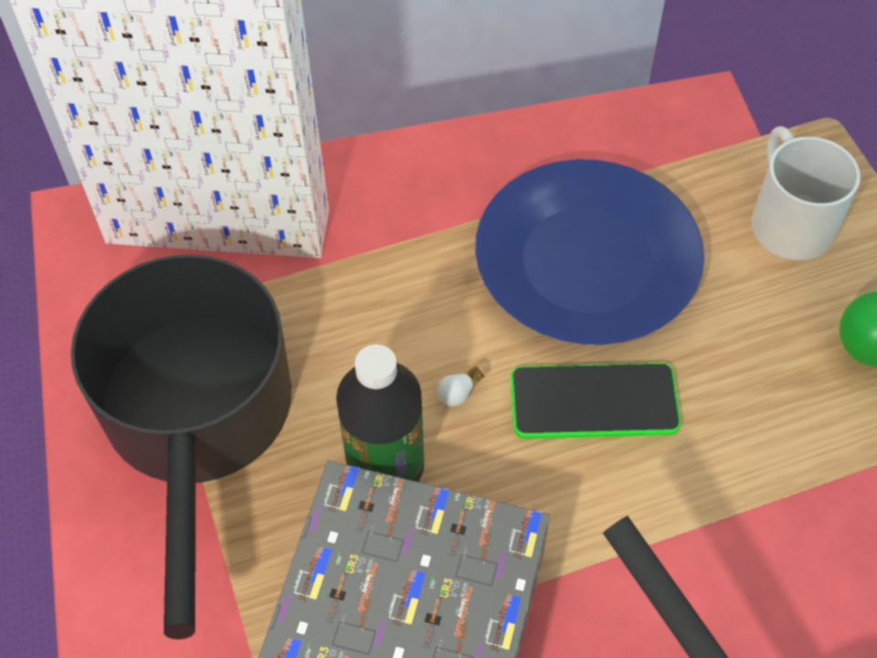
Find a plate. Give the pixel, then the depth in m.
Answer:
(589, 251), 1.163 m

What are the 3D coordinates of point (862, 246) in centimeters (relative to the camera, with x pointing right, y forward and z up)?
(39.7, 116.9, 7.7)

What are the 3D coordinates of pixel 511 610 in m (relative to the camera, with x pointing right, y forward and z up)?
(0.053, 0.904, -0.204)

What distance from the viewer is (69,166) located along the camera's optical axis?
4.906 feet

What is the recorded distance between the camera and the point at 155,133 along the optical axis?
3.397ft

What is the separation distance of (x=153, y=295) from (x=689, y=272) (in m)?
0.477

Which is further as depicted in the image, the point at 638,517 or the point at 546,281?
the point at 546,281

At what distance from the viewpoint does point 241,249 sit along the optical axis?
116.7cm

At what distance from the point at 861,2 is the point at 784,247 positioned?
49.87 inches

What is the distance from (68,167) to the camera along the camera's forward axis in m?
1.496

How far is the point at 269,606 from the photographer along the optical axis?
98.7 centimetres

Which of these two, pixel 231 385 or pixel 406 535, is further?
pixel 231 385

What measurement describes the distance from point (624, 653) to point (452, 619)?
154 millimetres

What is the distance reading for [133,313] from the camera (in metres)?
1.084

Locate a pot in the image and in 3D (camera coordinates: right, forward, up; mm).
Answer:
(187, 375), at (-220, 1096, -40)

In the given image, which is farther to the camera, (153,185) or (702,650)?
(153,185)

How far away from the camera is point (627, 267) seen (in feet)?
3.783

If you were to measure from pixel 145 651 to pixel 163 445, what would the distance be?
15.9 cm

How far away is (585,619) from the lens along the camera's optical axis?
0.981 metres
